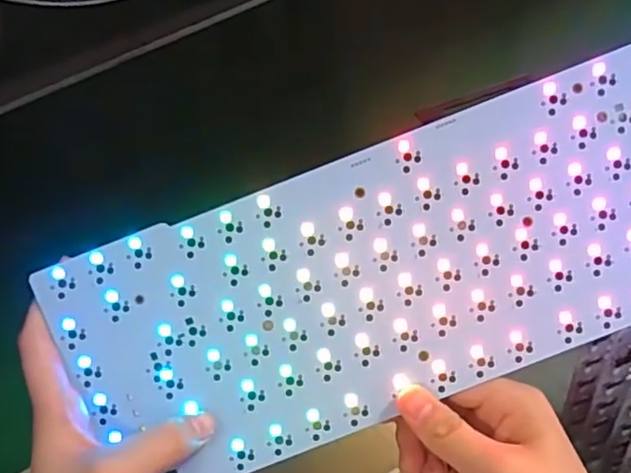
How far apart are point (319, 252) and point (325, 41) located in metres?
0.976

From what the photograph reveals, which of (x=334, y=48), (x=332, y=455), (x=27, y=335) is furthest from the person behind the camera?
(x=334, y=48)

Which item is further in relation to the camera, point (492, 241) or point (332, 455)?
point (332, 455)

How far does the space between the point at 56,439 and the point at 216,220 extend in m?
0.118

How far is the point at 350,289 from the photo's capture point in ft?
0.934

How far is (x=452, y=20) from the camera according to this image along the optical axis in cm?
119.2

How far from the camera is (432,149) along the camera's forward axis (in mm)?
283

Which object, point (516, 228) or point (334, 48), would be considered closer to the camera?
point (516, 228)

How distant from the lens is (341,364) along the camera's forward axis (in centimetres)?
28.6

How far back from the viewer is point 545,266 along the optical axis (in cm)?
28.6

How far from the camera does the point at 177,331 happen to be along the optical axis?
28.4 cm

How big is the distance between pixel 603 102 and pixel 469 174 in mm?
70

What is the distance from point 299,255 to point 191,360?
0.071 m

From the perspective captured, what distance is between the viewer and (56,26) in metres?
0.743

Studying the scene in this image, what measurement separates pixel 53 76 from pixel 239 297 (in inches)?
23.09

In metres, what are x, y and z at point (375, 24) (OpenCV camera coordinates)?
(0.116, -0.413, 1.186)

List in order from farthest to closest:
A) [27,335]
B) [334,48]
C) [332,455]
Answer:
[334,48]
[332,455]
[27,335]

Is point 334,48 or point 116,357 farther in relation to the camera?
point 334,48

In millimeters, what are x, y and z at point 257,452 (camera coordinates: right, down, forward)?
(-28, 102, 286)

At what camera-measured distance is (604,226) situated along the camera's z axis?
28.5 cm

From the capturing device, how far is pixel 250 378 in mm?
285

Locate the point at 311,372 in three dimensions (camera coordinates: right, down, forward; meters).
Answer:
(-0.002, 0.064, 0.285)

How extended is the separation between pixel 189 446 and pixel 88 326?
7.3cm
